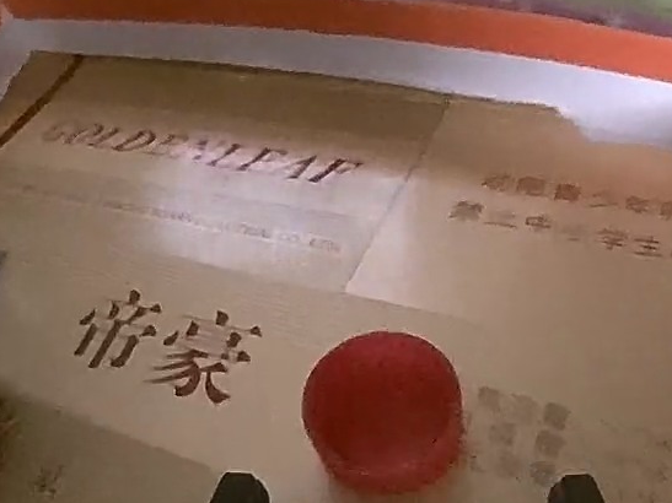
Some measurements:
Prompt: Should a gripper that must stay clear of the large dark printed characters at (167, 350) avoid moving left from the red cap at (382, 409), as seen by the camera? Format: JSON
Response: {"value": "yes"}

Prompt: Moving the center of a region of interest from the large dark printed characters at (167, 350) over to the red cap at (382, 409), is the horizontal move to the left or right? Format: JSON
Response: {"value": "right"}

